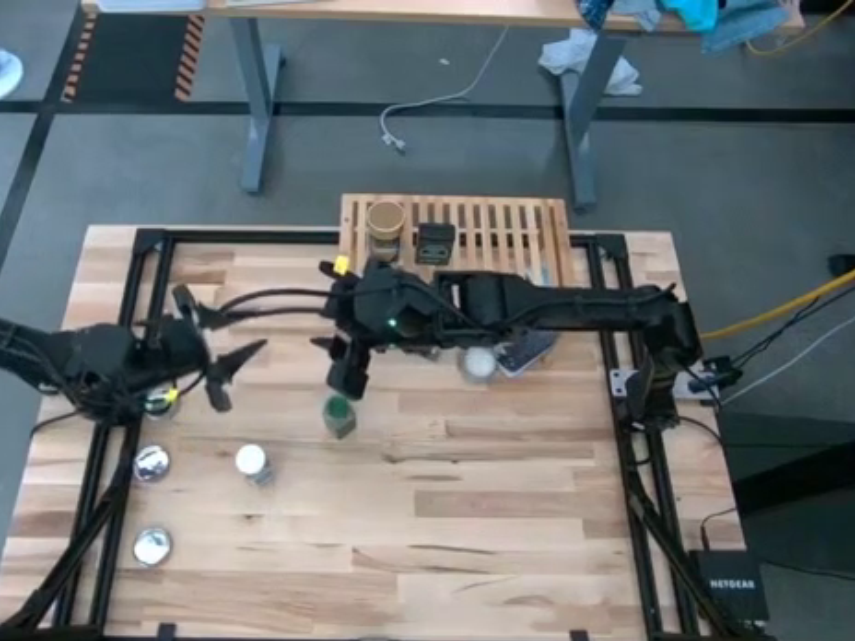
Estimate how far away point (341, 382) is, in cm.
68.1
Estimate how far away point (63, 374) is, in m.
0.76
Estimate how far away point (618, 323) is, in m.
0.64
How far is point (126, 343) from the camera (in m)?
0.71
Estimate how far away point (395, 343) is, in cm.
68.9
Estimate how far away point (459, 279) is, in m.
0.65
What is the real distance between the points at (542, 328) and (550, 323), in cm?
1.5
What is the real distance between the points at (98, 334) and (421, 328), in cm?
38.8
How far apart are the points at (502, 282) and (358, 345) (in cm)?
19.5
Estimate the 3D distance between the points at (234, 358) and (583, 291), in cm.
44.9
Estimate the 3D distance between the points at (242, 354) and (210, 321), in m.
0.07
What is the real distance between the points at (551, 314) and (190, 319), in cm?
48.1
